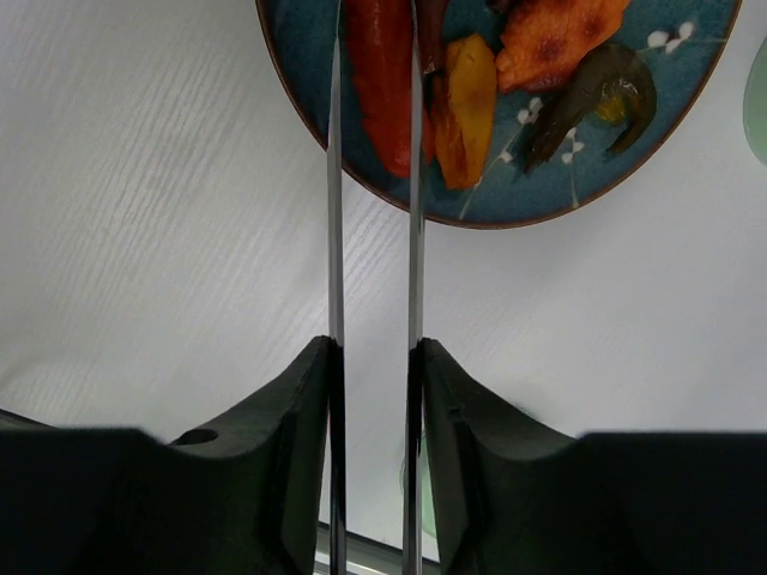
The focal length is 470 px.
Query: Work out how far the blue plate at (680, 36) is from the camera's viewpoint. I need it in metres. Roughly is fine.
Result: 0.22
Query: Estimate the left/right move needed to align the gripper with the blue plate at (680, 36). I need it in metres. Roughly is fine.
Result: 0.14 to the right
